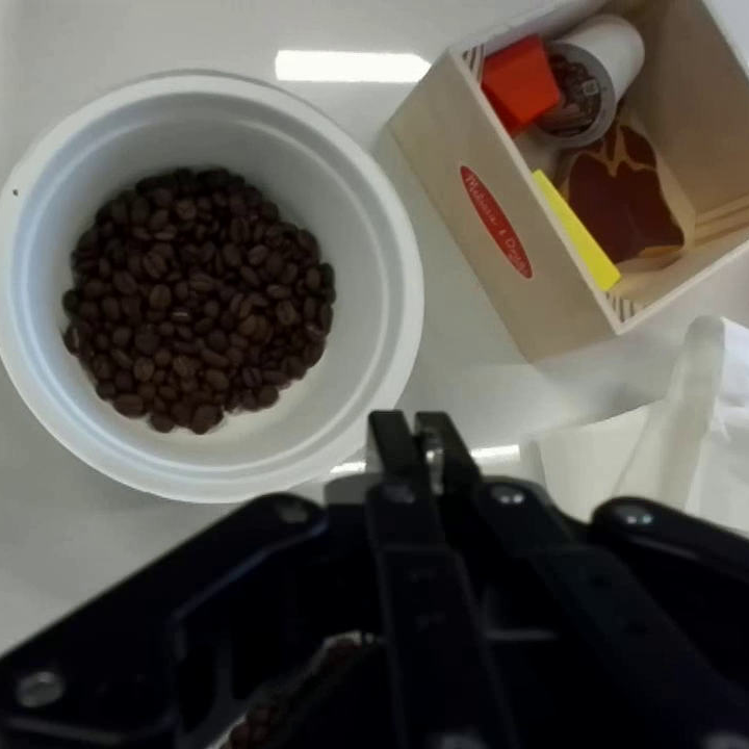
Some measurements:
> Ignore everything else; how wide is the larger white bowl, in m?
0.154 metres
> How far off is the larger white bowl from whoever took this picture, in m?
0.283 metres
